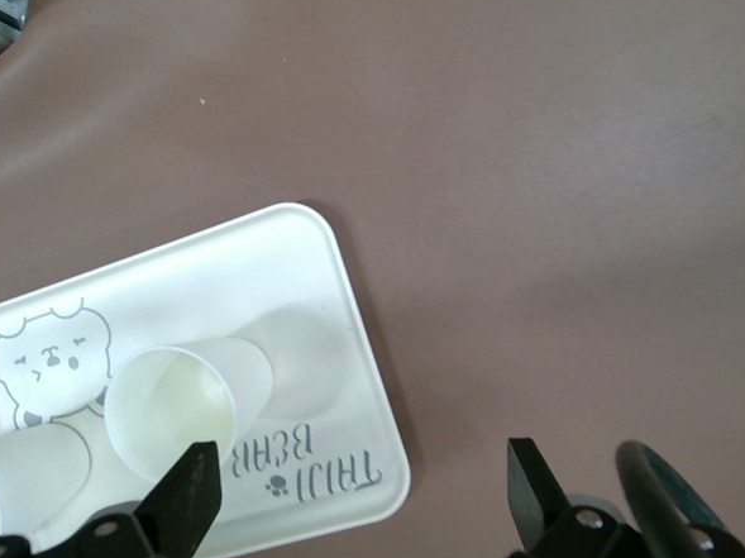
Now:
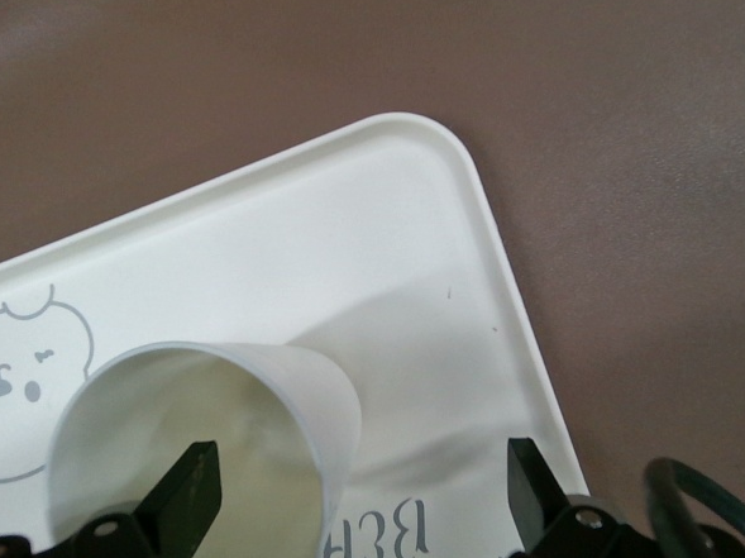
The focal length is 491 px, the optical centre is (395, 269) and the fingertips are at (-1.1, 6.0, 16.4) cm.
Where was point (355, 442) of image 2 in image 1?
[268, 392]
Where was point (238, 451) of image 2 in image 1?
[202, 399]
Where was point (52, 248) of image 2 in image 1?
[82, 276]
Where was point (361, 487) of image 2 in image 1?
[273, 417]
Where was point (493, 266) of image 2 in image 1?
[346, 294]
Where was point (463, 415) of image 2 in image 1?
[331, 377]
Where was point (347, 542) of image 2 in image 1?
[266, 448]
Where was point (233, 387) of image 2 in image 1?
[197, 365]
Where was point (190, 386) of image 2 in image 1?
[172, 363]
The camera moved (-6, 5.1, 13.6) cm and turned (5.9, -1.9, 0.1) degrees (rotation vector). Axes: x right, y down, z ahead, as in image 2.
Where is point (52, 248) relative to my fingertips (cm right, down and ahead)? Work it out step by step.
In image 1: (82, 276)
Lens distortion: small
With the camera's turn undone = (82, 276) rotated by (-5.9, 1.9, -0.1) degrees = (102, 327)
Shift in y = 327 - 248 = 79 px
Pixels from centre = 327 - 269 = 58 px
Depth = (focal length * move down - pixels from centre * move ahead) / shift = (491 * 5.1 - 58 * 13.6) / 79 = (2504.1 - 788.8) / 79 = 1715.3 / 79 = 21.7 cm
Right of the camera ≈ -15.4 cm
Down from the camera ≈ -0.9 cm
From the fingertips = (right, down, depth) - fingertips = (-15.4, -0.9, 21.7) - (-1.1, 6.0, 16.4) = (-14.3, -6.9, 5.3) cm
Is that point where the fingertips would close? no
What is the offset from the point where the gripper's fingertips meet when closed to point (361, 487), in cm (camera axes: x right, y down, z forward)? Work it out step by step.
In image 1: (273, 417)
Lens distortion: small
With the camera's turn undone = (273, 417) rotated by (-5.9, 1.9, -0.1) degrees = (286, 473)
Shift in x = 286 - 361 = -75 px
Pixels from centre = 286 - 395 = -109 px
Depth = (focal length * move right - pixels from centre * move ahead) / shift = (491 * (-6) - (-109) * 13.6) / (-75) = (-2946 - (-1482.4)) / (-75) = -1463.6 / (-75) = 19.5 cm
Right of the camera = (x - centre x) * depth / focal length = (361 - 395) * 19.5 / 491 = -1.4 cm
Down from the camera = (y - centre y) * depth / focal length = (487 - 269) * 19.5 / 491 = 8.7 cm
From the fingertips = (right, down, depth) - fingertips = (-1.4, 8.7, 19.5) - (-1.1, 6.0, 16.4) = (-0.3, 2.7, 3.1) cm
Is that point where the fingertips would close? no
